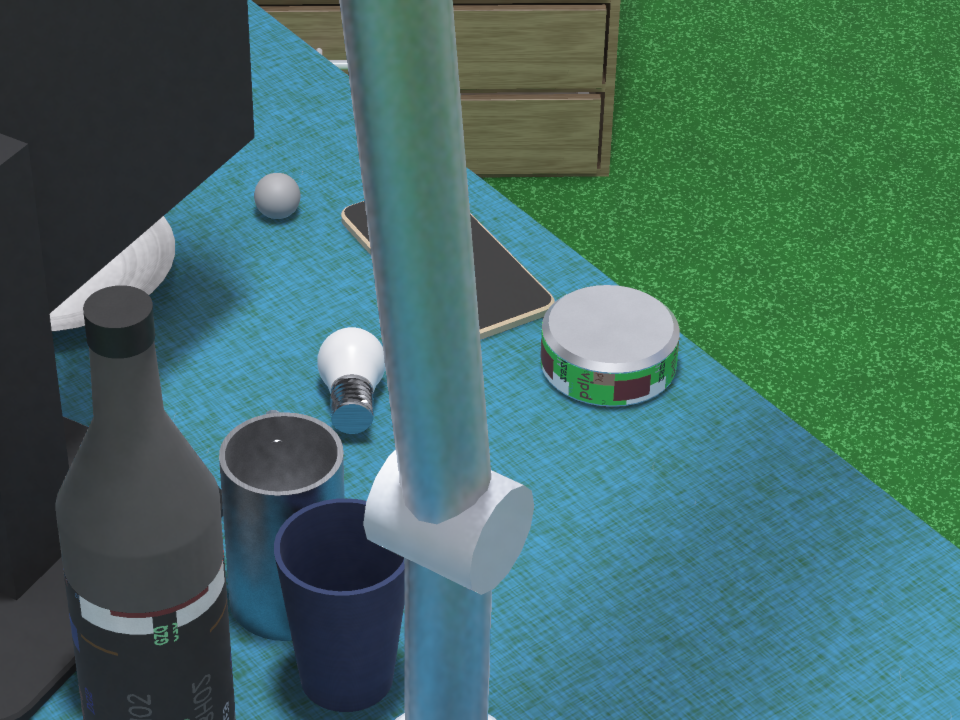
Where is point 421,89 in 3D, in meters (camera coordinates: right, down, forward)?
(-0.022, -0.100, 0.864)

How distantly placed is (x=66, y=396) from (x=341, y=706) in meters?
0.31

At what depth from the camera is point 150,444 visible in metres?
1.05

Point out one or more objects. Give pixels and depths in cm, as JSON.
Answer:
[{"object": "bulb", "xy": [351, 376], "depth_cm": 139.8}, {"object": "mug", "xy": [262, 514], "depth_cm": 121.7}]

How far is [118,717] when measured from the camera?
1132mm

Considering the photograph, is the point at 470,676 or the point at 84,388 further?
the point at 84,388

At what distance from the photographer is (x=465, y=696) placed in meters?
1.12

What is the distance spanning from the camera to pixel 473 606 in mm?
1084

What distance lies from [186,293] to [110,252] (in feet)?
0.70

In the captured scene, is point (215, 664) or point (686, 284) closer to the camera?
point (215, 664)

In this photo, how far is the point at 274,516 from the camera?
1.22m

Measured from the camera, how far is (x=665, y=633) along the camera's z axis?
4.217ft

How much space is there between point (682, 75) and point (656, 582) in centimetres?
183.2

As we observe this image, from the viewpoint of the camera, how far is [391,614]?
1.20 m

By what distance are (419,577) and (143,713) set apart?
0.16 meters

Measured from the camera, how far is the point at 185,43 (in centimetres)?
129.3

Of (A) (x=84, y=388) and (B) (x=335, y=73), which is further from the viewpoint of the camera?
(B) (x=335, y=73)

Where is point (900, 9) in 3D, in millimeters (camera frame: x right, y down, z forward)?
(578, -481, 3209)
